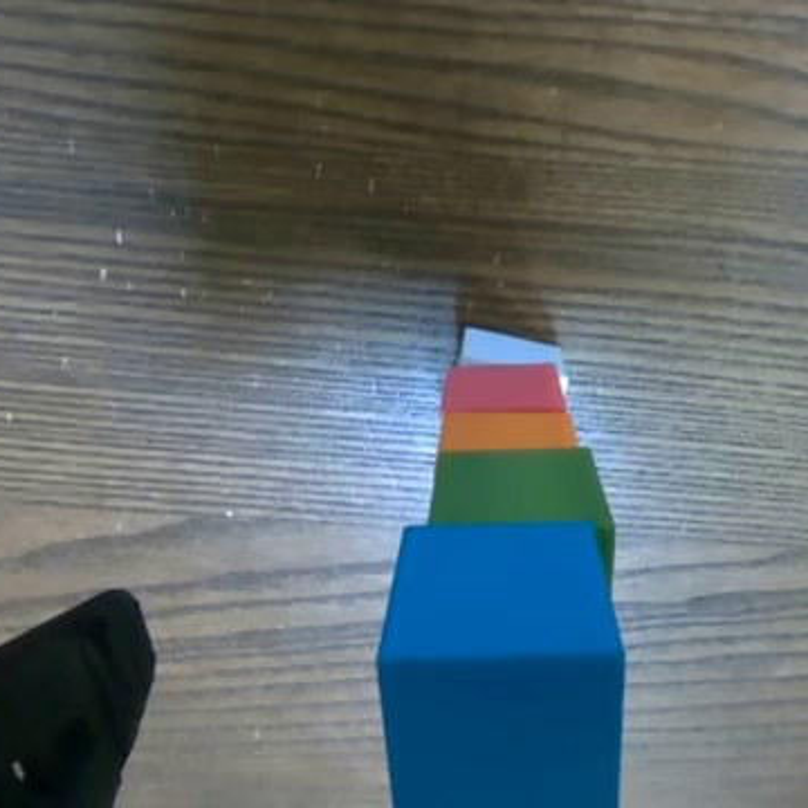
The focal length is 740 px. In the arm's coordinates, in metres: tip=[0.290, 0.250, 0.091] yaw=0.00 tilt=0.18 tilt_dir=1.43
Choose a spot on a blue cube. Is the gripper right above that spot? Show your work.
Blue cube: at (499, 652)
Spot straight below the gripper: (505, 637)
Gap right in the image ≈ -0.001 m
Gap up in the image ≈ 0.009 m (as if seen from straight overhead; perspective puts the point's pixel below the landing spot)
Image right, in the arm's axes = (cos(yaw), sin(yaw)) = (cos(0.00), sin(0.00)) = (1.000, 0.000)
Image up, in the arm's axes = (-sin(yaw), cos(yaw)) = (0.000, 1.000)
Move = gap right × image right + gap up × image up = -0.001 × (1.000, 0.000) + 0.009 × (0.000, 1.000) = (-0.001, 0.009) m
Target = tip + move = (0.290, 0.250) + (-0.001, 0.009) = (0.289, 0.259) m
Length of the move = √((-0.001)² + 0.009²) = 0.009 m
Lined up (within 0.02 m)? 0.009 < 0.02, so yes
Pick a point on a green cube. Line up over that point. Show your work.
Green cube: at (494, 485)
Spot straight below the gripper: (505, 637)
Gap right in the image ≈ -0.002 m
Gap up in the image ≈ 0.013 m
Image right, in the arm's axes = (cos(yaw), sin(yaw)) = (cos(0.00), sin(0.00)) = (1.000, 0.000)
Image up, in the arm's axes = (-sin(yaw), cos(yaw)) = (0.000, 1.000)
Move = gap right × image right + gap up × image up = -0.002 × (1.000, 0.000) + 0.013 × (0.000, 1.000) = (-0.002, 0.013) m
Target = tip + move = (0.290, 0.250) + (-0.002, 0.013) = (0.288, 0.263) m
Length of the move = √((-0.002)² + 0.013²) = 0.013 m
Lined up before the move (within 0.02 m)? 0.013 < 0.02, so yes
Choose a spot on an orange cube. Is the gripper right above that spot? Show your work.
Orange cube: at (474, 429)
Spot straight below the gripper: (505, 637)
Gap right in the image ≈ -0.006 m
Gap up in the image ≈ 0.014 m
Image right, in the arm's axes = (cos(yaw), sin(yaw)) = (cos(0.00), sin(0.00)) = (1.000, 0.000)
Image up, in the arm's axes = (-sin(yaw), cos(yaw)) = (0.000, 1.000)
Move = gap right × image right + gap up × image up = -0.006 × (1.000, 0.000) + 0.014 × (0.000, 1.000) = (-0.006, 0.014) m
Target = tip + move = (0.290, 0.250) + (-0.006, 0.014) = (0.284, 0.264) m
Length of the move = √((-0.006)² + 0.014²) = 0.015 m
Lined up (within 0.02 m)? 0.015 < 0.02, so yes
